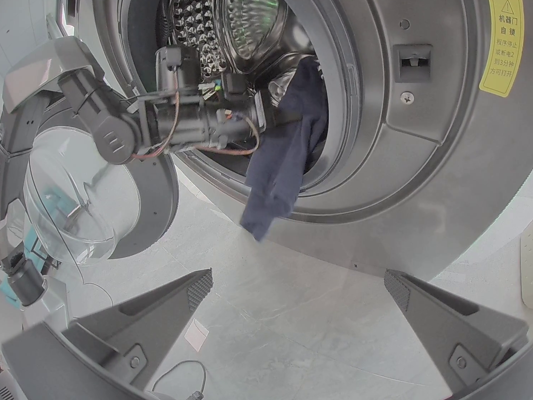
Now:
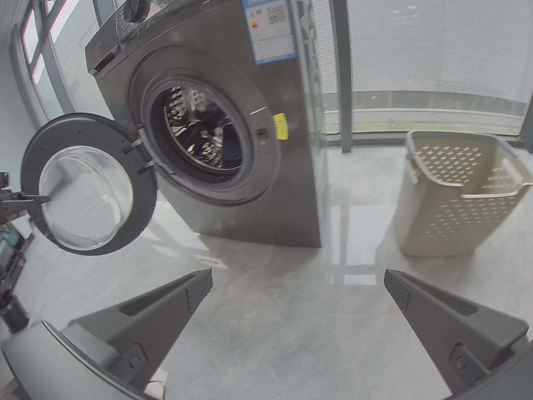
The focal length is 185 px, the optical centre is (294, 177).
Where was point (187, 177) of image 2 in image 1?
[215, 166]
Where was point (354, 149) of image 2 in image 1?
hidden
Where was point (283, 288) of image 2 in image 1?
[355, 337]
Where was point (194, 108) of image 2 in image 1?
[234, 53]
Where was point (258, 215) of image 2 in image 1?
[338, 239]
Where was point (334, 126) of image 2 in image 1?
hidden
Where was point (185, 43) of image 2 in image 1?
out of view
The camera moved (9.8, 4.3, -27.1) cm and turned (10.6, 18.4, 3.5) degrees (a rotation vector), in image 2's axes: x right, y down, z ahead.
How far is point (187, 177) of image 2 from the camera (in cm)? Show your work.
In image 1: (215, 166)
Lens distortion: too large to triangulate
Depth ≈ 52.1 cm
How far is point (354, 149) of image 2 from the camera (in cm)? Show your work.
In image 1: hidden, so can't triangulate
Depth ≈ 110.0 cm
